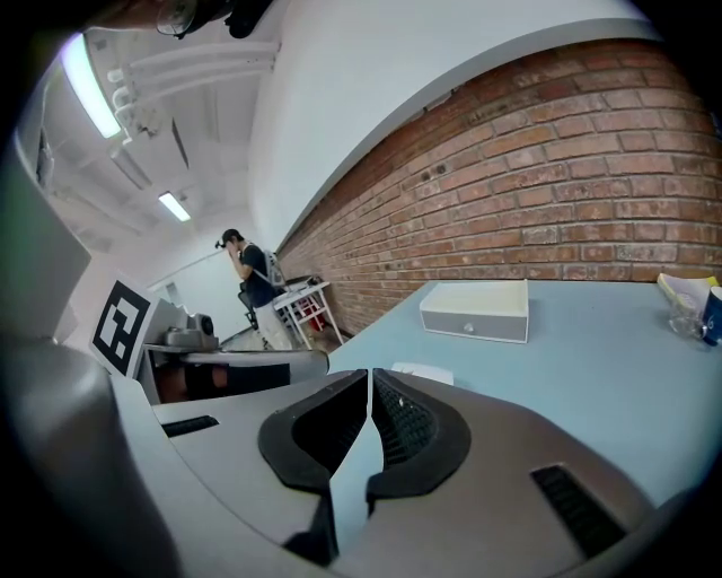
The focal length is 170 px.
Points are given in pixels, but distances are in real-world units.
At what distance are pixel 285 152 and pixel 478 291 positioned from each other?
5.115 ft

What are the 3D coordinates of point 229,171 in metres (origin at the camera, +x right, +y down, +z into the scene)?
(-2.449, -2.071, 2.173)

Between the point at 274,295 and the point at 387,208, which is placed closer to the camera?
the point at 387,208

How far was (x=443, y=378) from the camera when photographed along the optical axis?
21.5 cm

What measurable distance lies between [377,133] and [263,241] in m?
3.706

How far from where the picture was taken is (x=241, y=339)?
3.229 meters

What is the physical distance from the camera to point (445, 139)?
1.452 feet

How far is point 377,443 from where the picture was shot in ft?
0.676

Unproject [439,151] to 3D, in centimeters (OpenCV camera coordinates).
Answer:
(25.1, -47.9, 48.1)

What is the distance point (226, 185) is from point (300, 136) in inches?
123.29

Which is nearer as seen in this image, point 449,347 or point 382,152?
point 449,347

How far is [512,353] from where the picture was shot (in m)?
0.253

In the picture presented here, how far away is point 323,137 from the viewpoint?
68.8 cm

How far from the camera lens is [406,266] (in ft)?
2.777

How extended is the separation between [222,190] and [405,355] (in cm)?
437.3

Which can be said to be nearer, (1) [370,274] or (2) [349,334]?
(1) [370,274]

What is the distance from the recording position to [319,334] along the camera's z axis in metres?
2.301

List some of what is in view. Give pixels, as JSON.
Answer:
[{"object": "brick wall", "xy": [540, 191]}, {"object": "cup", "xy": [419, 374]}]
